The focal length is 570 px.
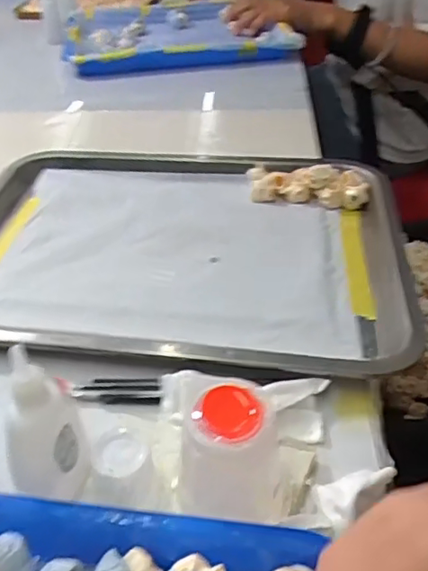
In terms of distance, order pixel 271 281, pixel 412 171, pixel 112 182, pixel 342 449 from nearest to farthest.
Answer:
pixel 342 449 < pixel 271 281 < pixel 112 182 < pixel 412 171

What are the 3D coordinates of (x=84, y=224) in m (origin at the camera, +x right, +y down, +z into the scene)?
(-0.111, -0.053, 0.482)

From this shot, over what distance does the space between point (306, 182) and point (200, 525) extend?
12.81 inches

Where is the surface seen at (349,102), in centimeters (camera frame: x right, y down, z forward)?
(25.5, -34.5, 108.8)

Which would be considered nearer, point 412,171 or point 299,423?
point 299,423

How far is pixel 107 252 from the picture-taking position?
0.453 meters

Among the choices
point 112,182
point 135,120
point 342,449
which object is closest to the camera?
point 342,449

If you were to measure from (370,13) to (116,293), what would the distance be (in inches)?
26.89

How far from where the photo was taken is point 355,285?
1.385 ft

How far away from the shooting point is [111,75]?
0.765 metres

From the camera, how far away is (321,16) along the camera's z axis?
34.25 inches

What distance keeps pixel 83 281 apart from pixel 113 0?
79.8cm

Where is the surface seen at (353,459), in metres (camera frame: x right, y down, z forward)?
(0.074, 0.093, 0.317)

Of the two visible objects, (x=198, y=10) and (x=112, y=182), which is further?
(x=198, y=10)

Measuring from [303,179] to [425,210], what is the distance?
2.412ft

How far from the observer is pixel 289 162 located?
1.758ft

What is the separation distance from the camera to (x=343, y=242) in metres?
0.471

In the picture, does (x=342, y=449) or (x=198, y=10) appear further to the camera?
(x=198, y=10)

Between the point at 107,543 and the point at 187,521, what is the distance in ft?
0.120

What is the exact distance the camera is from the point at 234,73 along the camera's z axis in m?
0.797

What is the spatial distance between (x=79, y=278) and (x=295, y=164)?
0.767 feet

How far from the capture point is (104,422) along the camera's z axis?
0.334m

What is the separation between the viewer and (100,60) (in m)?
0.753
